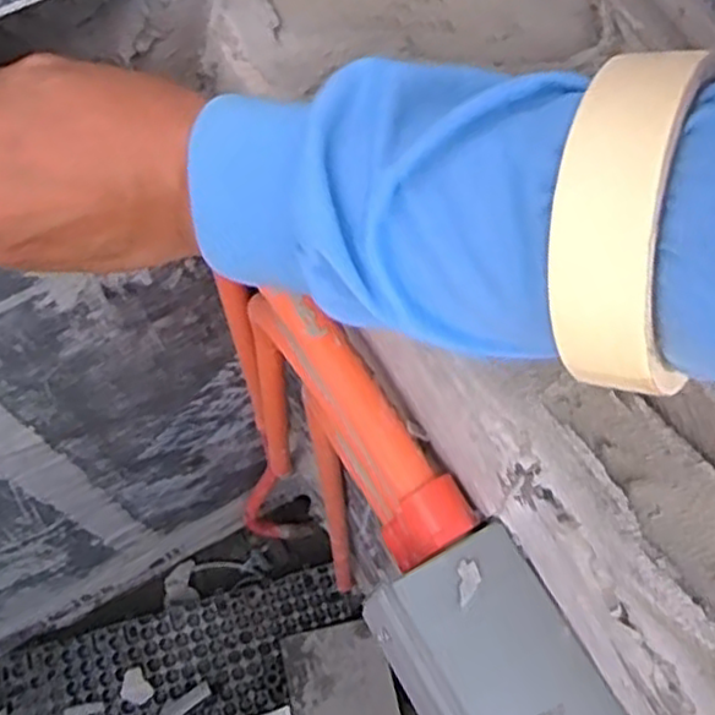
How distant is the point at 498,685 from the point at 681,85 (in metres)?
0.221

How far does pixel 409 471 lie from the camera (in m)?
0.347

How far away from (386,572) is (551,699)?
530 millimetres

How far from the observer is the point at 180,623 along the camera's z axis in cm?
126.3

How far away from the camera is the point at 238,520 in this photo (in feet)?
4.312

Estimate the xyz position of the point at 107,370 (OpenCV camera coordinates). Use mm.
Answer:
(-186, 10, 614)

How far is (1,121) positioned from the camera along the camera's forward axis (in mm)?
254

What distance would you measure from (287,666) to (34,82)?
3.650 feet

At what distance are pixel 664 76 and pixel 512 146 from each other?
4.0 cm

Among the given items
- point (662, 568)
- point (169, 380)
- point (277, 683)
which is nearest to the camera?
point (662, 568)

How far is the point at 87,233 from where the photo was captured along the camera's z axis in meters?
0.280

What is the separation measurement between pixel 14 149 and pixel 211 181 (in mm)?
60

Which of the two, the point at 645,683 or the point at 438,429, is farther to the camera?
the point at 438,429

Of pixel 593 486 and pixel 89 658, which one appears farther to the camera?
pixel 89 658

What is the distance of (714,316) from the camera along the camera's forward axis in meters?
0.189

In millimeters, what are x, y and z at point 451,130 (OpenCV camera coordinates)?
(26, -62, 223)

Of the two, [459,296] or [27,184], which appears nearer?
[459,296]

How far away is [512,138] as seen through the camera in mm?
215

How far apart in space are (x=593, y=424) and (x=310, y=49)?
0.585 feet

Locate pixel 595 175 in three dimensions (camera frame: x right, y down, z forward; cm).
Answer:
(5.7, -4.3, 19.5)

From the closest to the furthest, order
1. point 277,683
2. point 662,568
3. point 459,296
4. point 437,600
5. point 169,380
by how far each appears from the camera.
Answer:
point 459,296, point 662,568, point 437,600, point 169,380, point 277,683

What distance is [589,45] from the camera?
326 mm

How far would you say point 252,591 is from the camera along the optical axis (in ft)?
4.232
